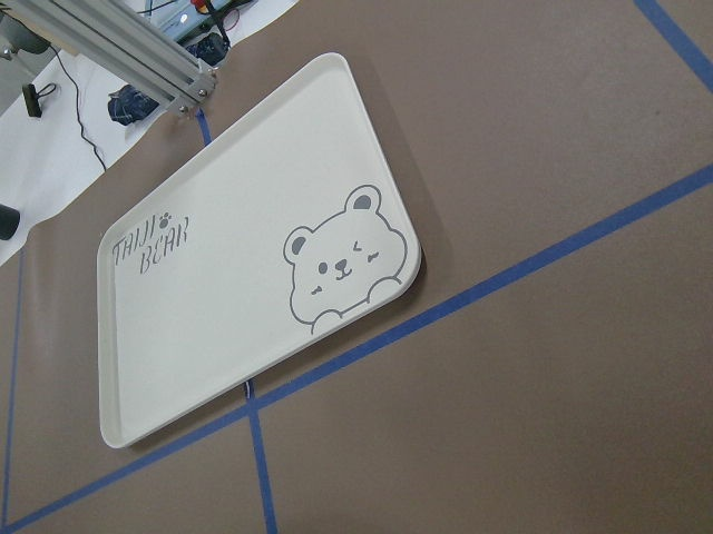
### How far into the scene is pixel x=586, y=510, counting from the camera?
0.276 meters

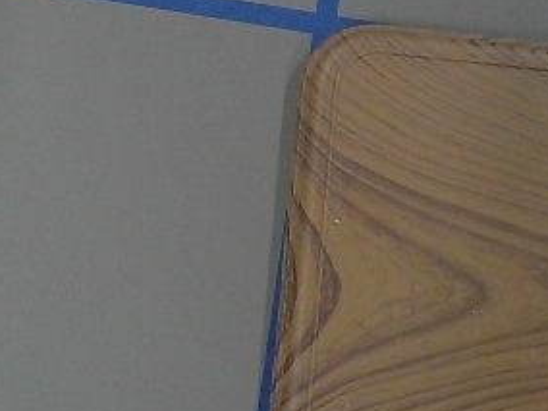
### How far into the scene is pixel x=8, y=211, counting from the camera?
0.392 meters

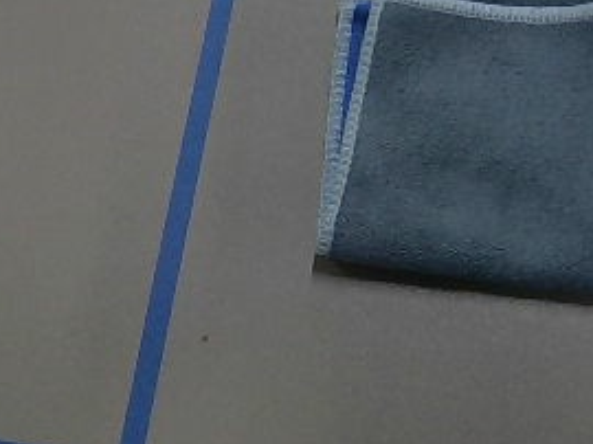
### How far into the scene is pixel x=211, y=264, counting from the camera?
0.409 meters

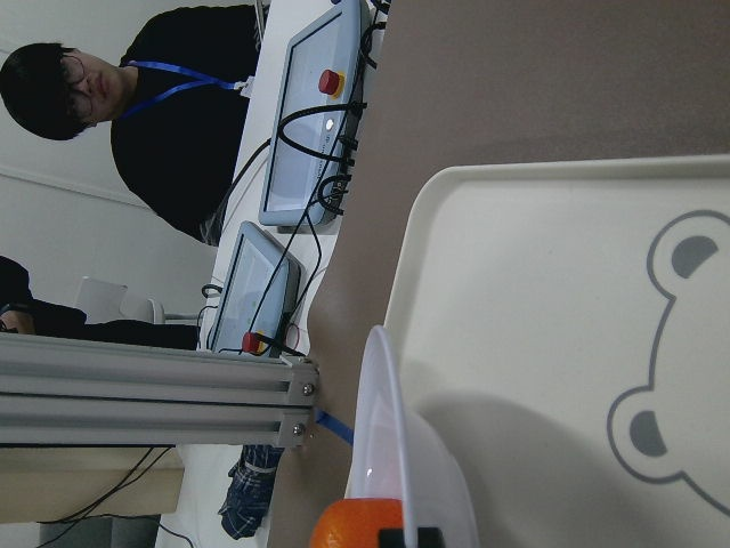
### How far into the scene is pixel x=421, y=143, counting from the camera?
0.365 meters

